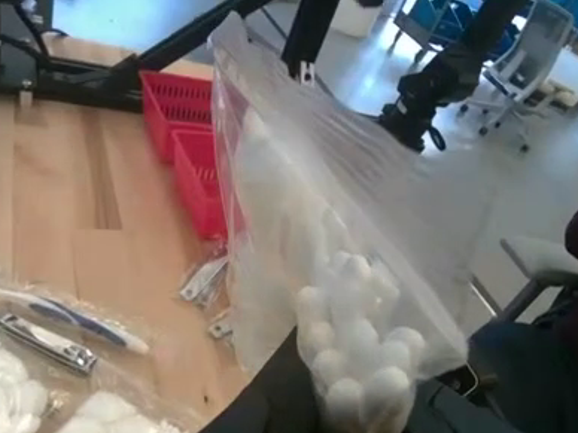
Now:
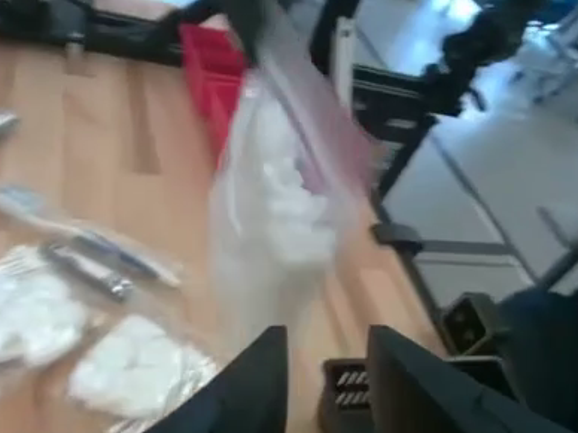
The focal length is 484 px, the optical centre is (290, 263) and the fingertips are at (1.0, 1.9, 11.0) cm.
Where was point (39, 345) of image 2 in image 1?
out of view
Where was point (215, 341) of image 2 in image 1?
[191, 415]
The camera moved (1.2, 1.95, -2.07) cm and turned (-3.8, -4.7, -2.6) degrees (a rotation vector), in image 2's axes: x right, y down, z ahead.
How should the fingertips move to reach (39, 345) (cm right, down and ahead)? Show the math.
Match in image 1: out of view, so can't triangulate
Depth ≈ 30.1 cm
Right of the camera ≈ -15.8 cm
Down from the camera ≈ 5.2 cm
From the fingertips = (right, down, depth) − fingertips = (-15.8, 5.2, 30.1) − (1.0, 1.9, 11.0) = (-16.8, 3.3, 19.1) cm
Would closing now pinch that exact spot? no
